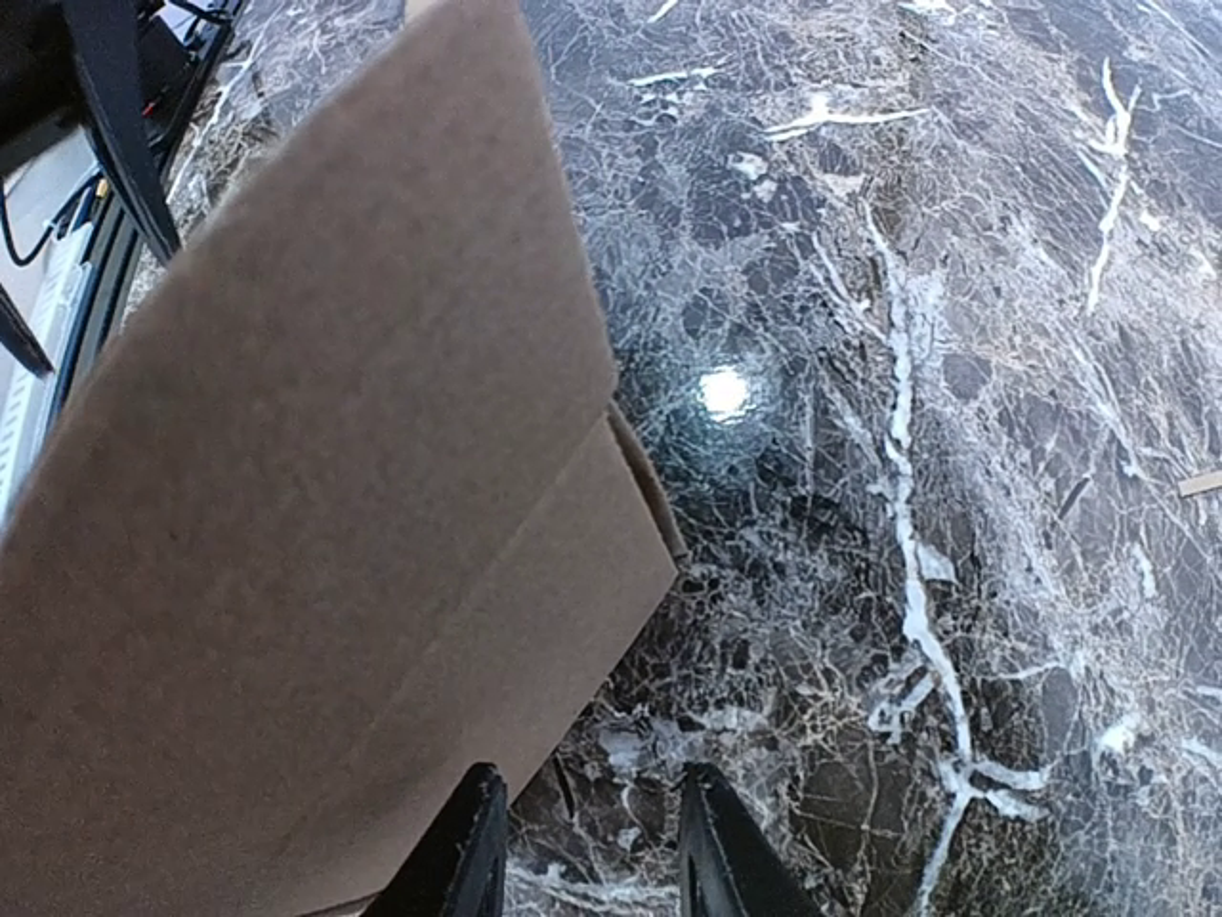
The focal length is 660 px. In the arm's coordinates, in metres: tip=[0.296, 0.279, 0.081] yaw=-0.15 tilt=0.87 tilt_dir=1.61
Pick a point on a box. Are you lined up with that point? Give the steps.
Box: pixel (340, 539)
Spot straight below the gripper: (657, 765)
Error right in the image ≈ -0.012 m
Error up in the image ≈ 0.027 m
Image right, in the arm's axes = (cos(yaw), sin(yaw)) = (cos(-0.15), sin(-0.15)) = (0.989, -0.149)
Image up, in the arm's axes = (-sin(yaw), cos(yaw)) = (0.149, 0.989)
Move = error right · image right + error up · image up = -0.012 · (0.989, -0.149) + 0.027 · (0.149, 0.989) = (-0.008, 0.028) m
New position = tip + move = (0.296, 0.279) + (-0.008, 0.028) = (0.288, 0.307) m
Distance to move = √((-0.008)² + 0.028²) = 0.029 m
Lined up (within 0.02 m)? 0.029 ≥ 0.02, so no
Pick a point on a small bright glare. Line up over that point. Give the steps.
Small bright glare: pixel (722, 386)
Spot straight below the gripper: (657, 765)
Error right in the image ≈ 0.023 m
Error up in the image ≈ 0.107 m
Image right, in the arm's axes = (cos(yaw), sin(yaw)) = (cos(-0.15), sin(-0.15)) = (0.989, -0.149)
Image up, in the arm's axes = (-sin(yaw), cos(yaw)) = (0.149, 0.989)
Move = error right · image right + error up · image up = 0.023 · (0.989, -0.149) + 0.107 · (0.149, 0.989) = (0.039, 0.102) m
New position = tip + move = (0.296, 0.279) + (0.039, 0.102) = (0.335, 0.381) m
Distance to move = √(0.039² + 0.102²) = 0.109 m
Lined up to begin with (within 0.02 m)? 0.109 ≥ 0.02, so no
